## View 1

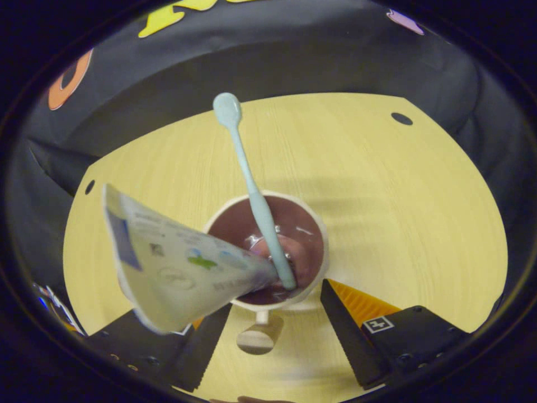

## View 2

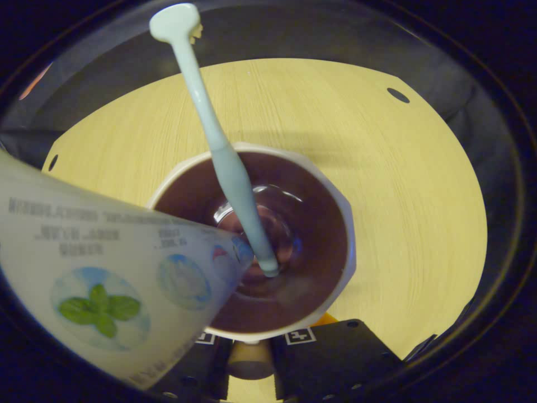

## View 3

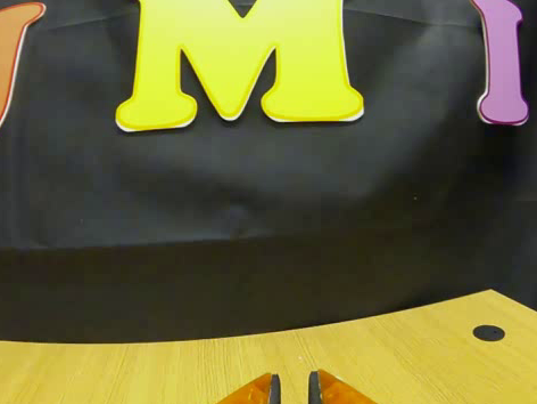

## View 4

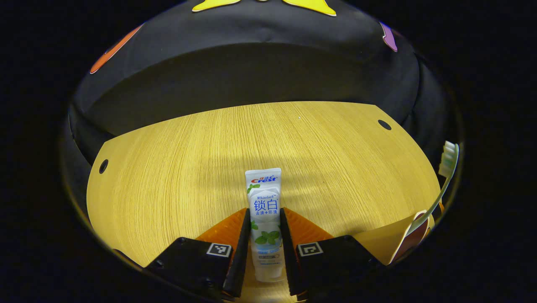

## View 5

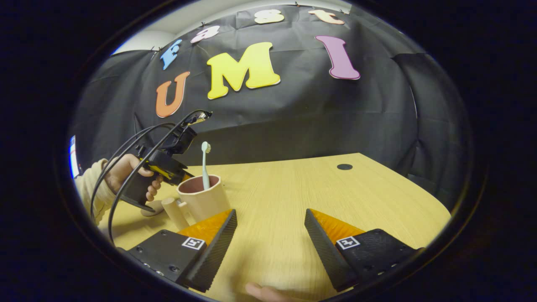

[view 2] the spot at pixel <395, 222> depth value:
0.18 m
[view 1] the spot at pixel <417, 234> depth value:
0.18 m
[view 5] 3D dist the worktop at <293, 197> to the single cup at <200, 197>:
0.19 m
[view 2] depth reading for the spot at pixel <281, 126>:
0.22 m
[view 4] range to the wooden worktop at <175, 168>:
0.18 m
